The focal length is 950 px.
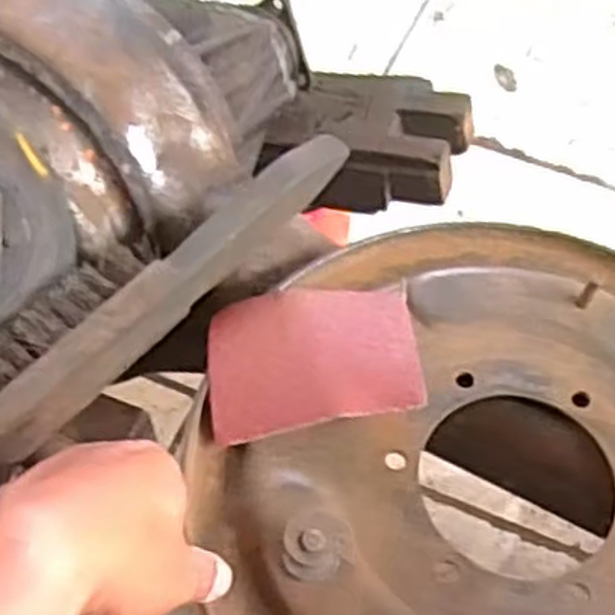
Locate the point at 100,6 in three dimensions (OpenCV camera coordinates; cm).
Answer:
(-11.2, -16.2, 52.5)

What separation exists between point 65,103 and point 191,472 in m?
0.199

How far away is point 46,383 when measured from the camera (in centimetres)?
43.8

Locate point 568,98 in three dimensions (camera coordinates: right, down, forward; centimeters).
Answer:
(28.8, -22.9, 106.2)

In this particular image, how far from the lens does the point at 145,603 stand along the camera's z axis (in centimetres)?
32.4

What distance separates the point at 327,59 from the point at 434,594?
2.631 feet

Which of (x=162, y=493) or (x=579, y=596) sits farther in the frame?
(x=579, y=596)

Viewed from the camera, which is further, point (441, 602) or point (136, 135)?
point (136, 135)

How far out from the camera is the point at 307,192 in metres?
0.513

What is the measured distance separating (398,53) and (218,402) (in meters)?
0.747

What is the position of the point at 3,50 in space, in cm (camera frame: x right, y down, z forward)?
(-15.4, -13.0, 49.1)

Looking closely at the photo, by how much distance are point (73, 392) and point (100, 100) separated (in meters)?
0.152

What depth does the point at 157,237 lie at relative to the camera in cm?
51.4

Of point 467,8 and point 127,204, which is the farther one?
point 467,8

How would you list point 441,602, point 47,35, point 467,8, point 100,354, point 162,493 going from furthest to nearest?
point 467,8 → point 47,35 → point 100,354 → point 441,602 → point 162,493

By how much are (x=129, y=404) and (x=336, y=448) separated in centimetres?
28.0

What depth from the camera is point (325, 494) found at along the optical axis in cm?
42.4

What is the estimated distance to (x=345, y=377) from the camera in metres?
0.446

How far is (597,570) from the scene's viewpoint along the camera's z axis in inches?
16.21

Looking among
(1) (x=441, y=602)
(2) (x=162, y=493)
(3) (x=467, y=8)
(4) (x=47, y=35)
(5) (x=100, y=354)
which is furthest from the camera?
(3) (x=467, y=8)

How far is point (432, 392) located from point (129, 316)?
151 millimetres

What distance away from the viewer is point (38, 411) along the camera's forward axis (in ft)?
1.432

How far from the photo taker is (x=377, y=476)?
1.421 feet
